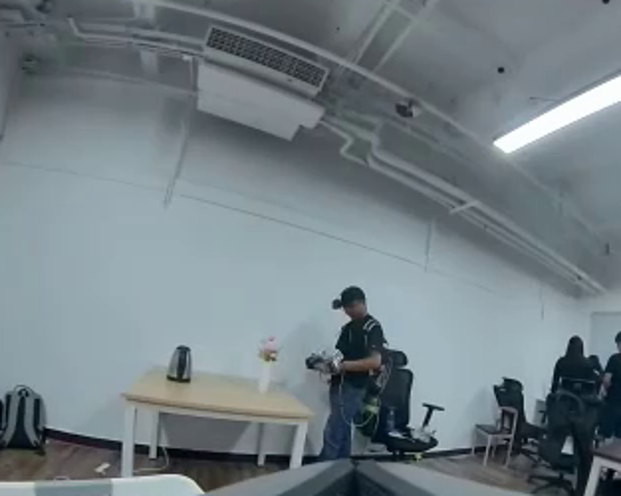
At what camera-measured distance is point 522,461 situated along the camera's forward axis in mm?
2482

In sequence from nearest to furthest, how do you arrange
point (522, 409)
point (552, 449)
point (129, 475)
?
point (129, 475), point (552, 449), point (522, 409)

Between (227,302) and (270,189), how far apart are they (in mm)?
1098

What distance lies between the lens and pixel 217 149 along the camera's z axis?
274.6 cm

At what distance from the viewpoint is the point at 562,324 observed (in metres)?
3.964

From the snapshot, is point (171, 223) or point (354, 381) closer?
point (354, 381)

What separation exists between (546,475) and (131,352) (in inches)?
166.82

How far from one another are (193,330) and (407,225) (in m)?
2.399

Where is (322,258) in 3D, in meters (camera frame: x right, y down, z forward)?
(0.110, 0.098, 2.817)

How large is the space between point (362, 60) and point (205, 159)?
1.627 metres

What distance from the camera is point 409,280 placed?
3077 millimetres

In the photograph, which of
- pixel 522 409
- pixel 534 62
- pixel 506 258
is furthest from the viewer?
pixel 506 258

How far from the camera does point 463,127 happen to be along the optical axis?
2.266m

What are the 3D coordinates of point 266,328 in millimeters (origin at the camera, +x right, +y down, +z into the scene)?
(-385, 680, 2507)

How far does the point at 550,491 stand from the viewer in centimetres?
172.9

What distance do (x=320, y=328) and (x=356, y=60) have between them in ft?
7.472

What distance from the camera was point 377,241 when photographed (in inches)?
120.21

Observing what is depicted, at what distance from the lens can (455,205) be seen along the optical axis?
2955 millimetres

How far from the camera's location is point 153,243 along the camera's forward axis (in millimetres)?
2394

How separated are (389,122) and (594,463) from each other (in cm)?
304.4

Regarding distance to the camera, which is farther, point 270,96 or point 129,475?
point 270,96

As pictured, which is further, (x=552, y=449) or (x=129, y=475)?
(x=552, y=449)

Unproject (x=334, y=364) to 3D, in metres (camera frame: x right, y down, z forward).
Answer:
(0.159, 0.808, 1.978)
